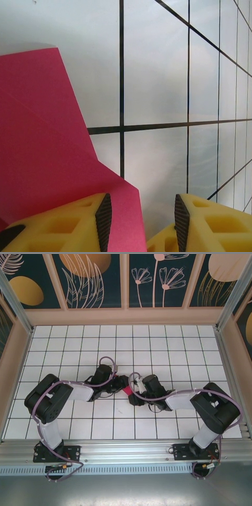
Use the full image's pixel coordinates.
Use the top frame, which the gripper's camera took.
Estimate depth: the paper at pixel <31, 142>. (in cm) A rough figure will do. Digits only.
9
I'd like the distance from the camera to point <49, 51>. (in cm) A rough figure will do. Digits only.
10
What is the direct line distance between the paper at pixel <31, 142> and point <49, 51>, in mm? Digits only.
42
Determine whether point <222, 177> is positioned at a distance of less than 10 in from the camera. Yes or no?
no
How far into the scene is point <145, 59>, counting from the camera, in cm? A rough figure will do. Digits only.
15
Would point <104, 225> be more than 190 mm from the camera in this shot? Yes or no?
no
